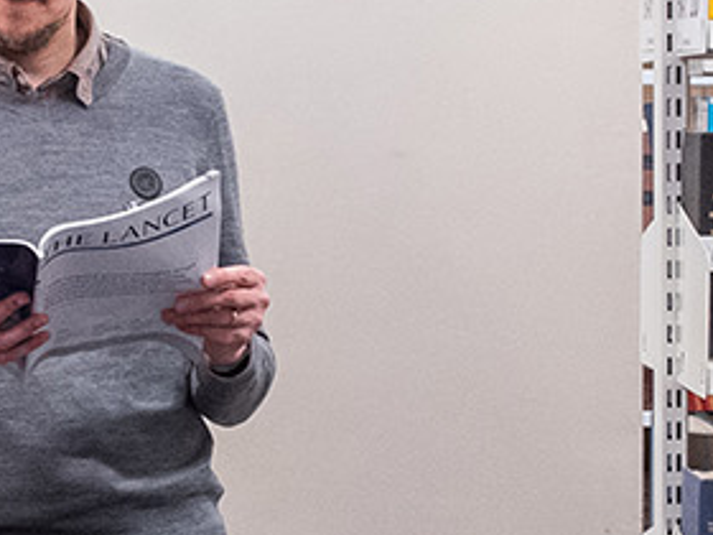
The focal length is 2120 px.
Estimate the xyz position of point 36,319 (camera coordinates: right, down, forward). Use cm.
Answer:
(-26, 4, 173)

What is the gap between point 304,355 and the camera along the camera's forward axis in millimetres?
3065

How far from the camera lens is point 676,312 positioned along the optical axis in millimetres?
2195

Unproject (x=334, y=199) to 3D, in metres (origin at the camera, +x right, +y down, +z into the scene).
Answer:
(-0.03, -0.10, 3.05)

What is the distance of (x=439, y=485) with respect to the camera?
10.2 feet

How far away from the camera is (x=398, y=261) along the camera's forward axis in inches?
121

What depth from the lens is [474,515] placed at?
311 cm

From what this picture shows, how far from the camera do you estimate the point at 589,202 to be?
3.08 metres

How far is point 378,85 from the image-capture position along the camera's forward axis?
305 cm

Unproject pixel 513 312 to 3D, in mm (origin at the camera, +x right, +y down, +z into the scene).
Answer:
(223, 65, 3085)

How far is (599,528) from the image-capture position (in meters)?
3.12

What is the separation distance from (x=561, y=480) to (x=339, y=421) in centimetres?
34

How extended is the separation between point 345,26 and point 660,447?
3.29 ft

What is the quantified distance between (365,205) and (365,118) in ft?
0.41

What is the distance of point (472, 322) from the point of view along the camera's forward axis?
308 cm
